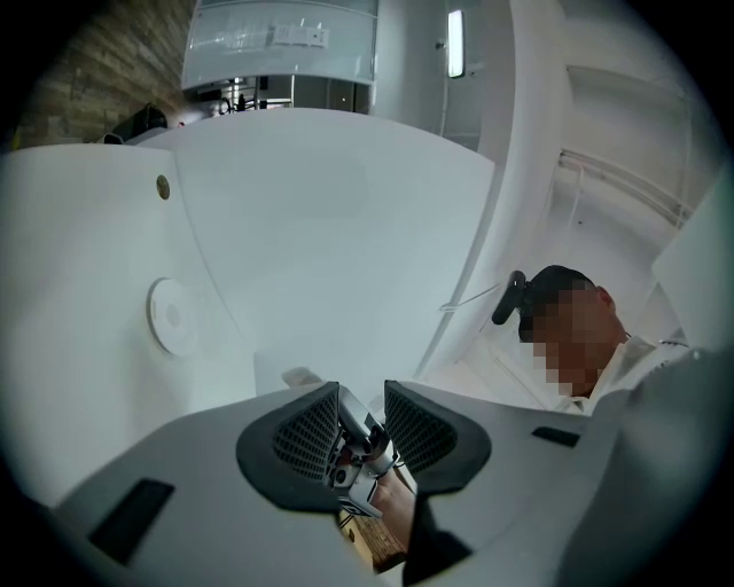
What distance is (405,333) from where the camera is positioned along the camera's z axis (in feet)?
4.642

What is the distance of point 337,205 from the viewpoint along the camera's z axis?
1.989 ft

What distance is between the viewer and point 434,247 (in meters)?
0.986

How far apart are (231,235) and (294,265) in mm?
258

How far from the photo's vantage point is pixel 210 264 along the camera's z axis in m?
0.489

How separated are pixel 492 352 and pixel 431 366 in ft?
3.633

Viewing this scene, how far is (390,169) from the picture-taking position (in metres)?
0.604

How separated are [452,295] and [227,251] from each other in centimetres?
157.0

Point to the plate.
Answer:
(173,315)

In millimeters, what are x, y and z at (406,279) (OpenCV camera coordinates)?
(235, -93, 1031)

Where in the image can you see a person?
(574, 345)

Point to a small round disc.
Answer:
(164, 187)

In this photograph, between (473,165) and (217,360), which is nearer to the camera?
(217,360)

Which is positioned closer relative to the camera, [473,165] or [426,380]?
[473,165]

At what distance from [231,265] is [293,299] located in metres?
0.297

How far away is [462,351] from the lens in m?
2.595

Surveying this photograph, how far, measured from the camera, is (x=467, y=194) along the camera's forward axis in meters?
0.868

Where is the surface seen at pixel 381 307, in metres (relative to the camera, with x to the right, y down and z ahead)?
(0.084, 0.084, 1.073)

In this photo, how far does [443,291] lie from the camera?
1339 millimetres

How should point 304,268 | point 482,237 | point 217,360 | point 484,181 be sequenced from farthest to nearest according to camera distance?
point 482,237, point 484,181, point 304,268, point 217,360
